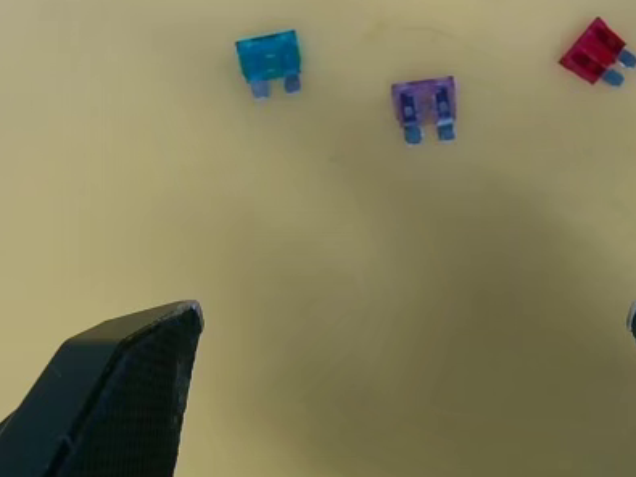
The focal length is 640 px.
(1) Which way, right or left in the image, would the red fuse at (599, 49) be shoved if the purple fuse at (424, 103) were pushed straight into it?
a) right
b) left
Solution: a) right
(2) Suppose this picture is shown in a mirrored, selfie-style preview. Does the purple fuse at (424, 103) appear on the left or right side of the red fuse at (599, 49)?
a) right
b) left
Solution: a) right
